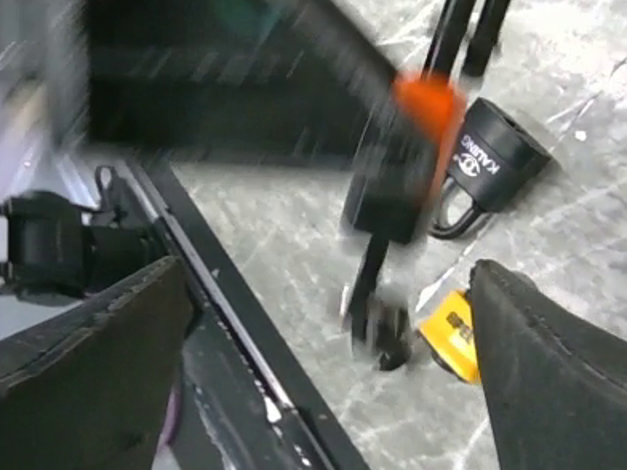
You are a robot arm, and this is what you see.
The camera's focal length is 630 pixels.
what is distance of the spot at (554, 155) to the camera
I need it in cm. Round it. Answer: About 37 centimetres.
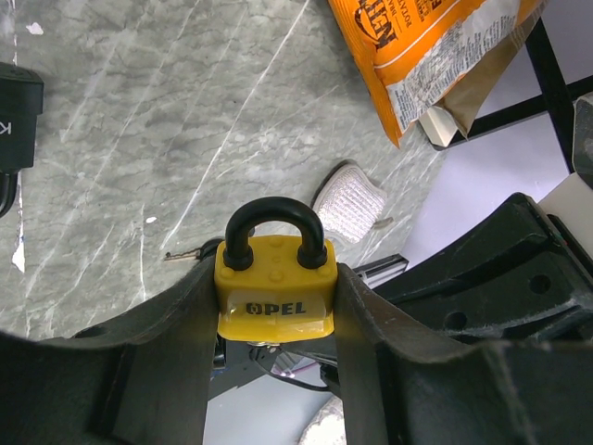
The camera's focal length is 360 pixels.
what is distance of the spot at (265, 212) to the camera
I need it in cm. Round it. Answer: About 11 centimetres.
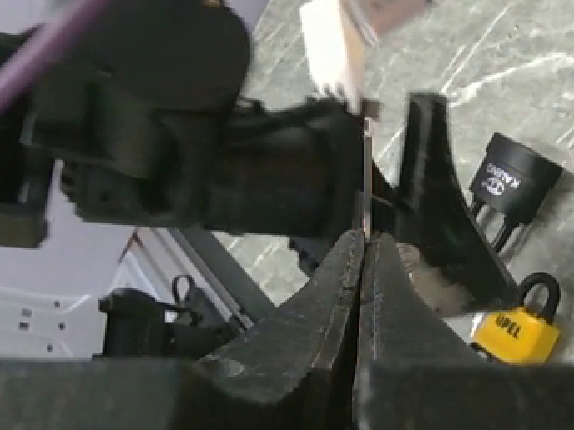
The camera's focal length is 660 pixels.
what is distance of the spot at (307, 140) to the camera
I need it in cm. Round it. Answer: About 30 centimetres.
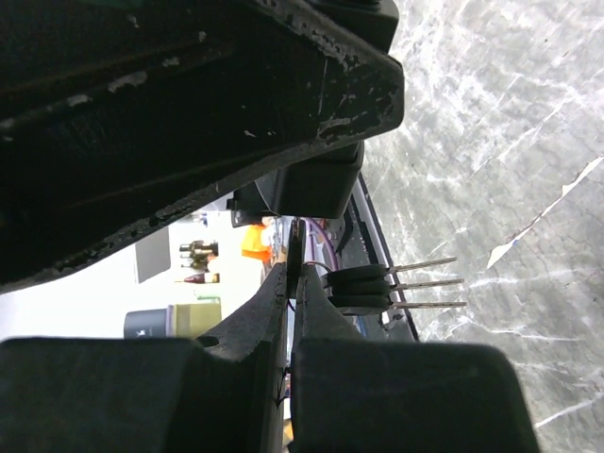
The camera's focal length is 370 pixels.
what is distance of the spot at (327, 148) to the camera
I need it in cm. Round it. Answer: About 7 centimetres.
